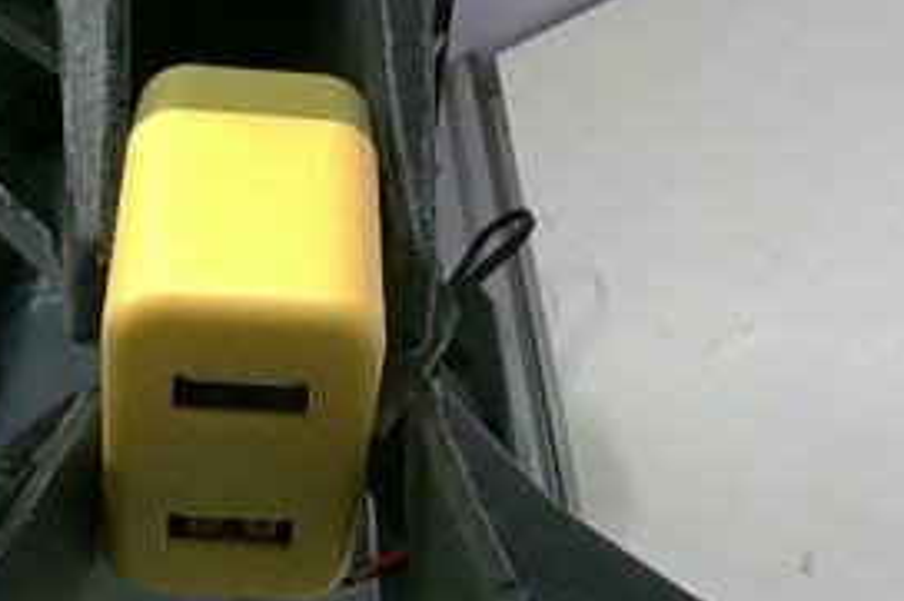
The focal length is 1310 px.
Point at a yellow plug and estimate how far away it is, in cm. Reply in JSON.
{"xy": [244, 340], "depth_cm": 12.1}
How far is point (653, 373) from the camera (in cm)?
58.9
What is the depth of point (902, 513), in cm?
48.3
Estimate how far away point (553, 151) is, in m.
0.720
